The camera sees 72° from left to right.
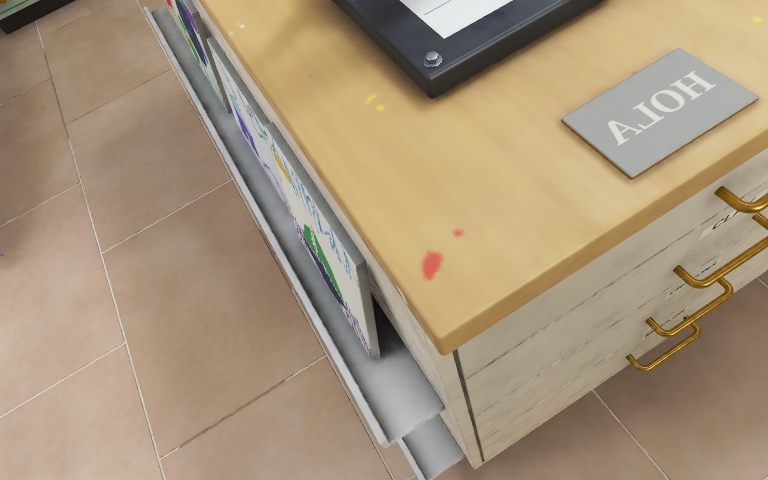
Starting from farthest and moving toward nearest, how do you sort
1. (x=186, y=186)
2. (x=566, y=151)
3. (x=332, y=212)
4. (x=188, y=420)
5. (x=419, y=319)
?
(x=186, y=186), (x=188, y=420), (x=332, y=212), (x=566, y=151), (x=419, y=319)

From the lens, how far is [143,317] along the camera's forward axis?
4.266ft

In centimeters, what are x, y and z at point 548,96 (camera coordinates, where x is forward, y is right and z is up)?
(39.9, 12.5, 10.9)

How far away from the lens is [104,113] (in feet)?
5.802

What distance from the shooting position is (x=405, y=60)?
0.422 m

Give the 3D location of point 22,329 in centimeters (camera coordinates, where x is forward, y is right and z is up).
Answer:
(135.8, -93.2, -23.1)

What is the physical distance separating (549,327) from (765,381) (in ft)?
2.283

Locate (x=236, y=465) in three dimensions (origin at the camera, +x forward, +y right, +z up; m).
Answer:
(1.064, -0.298, -0.455)

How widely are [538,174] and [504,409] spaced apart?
16.41 inches

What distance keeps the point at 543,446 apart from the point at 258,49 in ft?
2.748

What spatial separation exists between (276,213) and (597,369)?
1.807 ft

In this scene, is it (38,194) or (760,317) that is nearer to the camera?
(760,317)

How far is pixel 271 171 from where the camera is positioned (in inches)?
30.90

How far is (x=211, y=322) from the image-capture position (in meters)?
1.253

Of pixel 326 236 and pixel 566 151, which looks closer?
pixel 566 151

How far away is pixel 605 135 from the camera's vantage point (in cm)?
36.4

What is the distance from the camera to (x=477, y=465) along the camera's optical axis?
0.878m

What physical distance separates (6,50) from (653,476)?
8.542 ft

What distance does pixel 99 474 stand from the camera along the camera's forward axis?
1.112 metres

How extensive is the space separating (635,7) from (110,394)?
4.139 feet

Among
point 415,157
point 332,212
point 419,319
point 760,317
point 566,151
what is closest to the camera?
point 419,319

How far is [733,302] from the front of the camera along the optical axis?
40.67 inches

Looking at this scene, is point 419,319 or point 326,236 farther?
point 326,236
